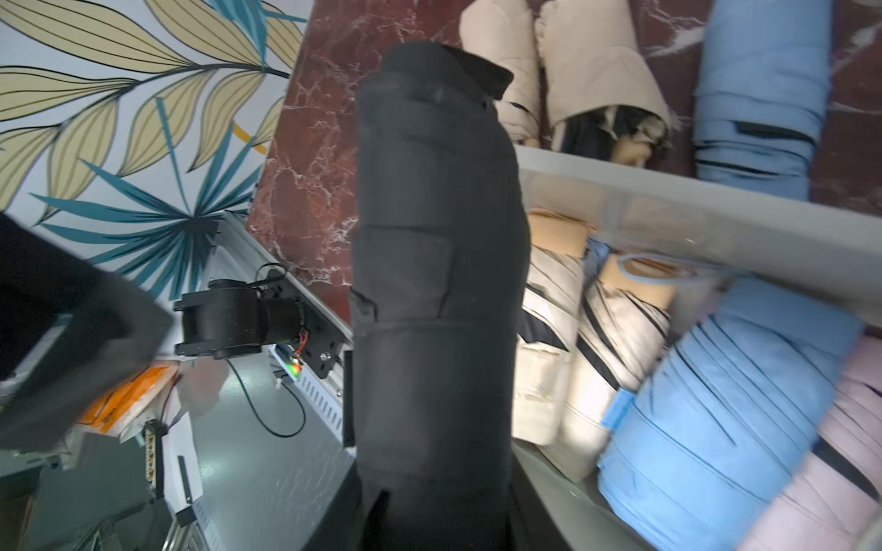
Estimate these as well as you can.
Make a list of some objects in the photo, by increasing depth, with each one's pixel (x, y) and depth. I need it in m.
1. blue folded umbrella: [733, 410], 0.173 m
2. blue folded umbrella: [762, 91], 0.203 m
3. beige folded umbrella: [591, 59], 0.240 m
4. beige folded umbrella: [500, 32], 0.293 m

